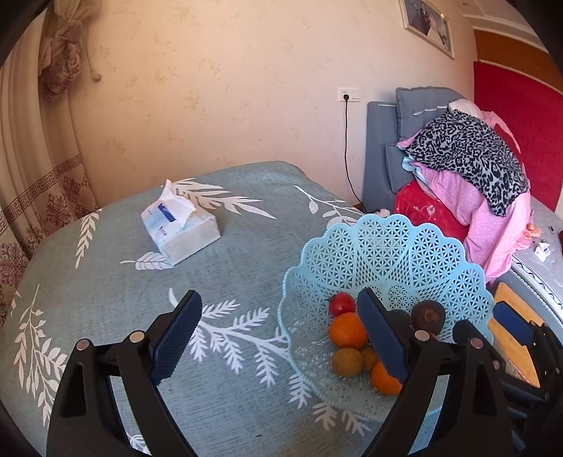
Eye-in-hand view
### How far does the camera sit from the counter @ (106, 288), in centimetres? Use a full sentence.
The counter @ (106, 288) lies at roughly 24.3 cm from the camera.

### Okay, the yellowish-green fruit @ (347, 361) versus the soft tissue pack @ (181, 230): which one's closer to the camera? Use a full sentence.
Out of the yellowish-green fruit @ (347, 361) and the soft tissue pack @ (181, 230), closest to the camera is the yellowish-green fruit.

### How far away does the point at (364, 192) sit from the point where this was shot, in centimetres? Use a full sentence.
The point at (364, 192) has a depth from the camera of 154.5 cm.

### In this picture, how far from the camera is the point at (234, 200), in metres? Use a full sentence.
The z-distance from the camera to the point at (234, 200) is 0.410 m.

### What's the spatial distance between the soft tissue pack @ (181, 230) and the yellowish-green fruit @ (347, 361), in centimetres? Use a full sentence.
Measured in 3D, the distance from the soft tissue pack @ (181, 230) to the yellowish-green fruit @ (347, 361) is 25.0 cm.

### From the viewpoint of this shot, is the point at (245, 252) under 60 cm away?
yep

